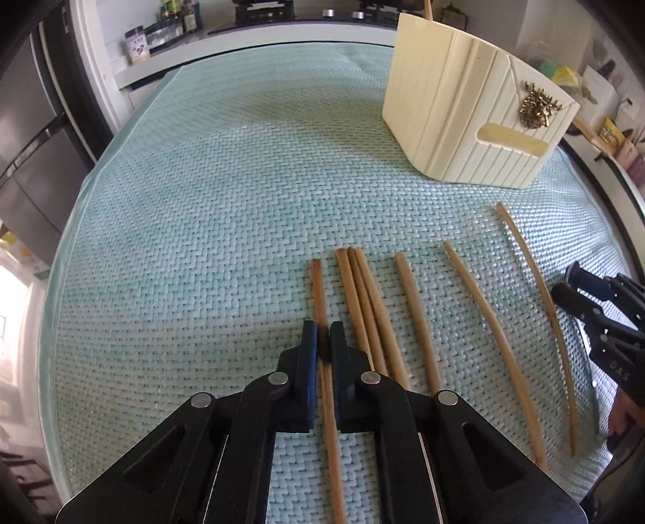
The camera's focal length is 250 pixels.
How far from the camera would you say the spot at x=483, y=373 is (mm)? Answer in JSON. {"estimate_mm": 115}
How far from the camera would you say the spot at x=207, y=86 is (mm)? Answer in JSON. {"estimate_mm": 292}
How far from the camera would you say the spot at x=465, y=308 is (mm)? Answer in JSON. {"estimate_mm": 135}
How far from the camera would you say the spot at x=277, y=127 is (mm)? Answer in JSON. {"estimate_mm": 215}
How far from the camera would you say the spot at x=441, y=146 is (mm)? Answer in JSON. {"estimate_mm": 158}
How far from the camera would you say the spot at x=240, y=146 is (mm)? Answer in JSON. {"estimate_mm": 202}
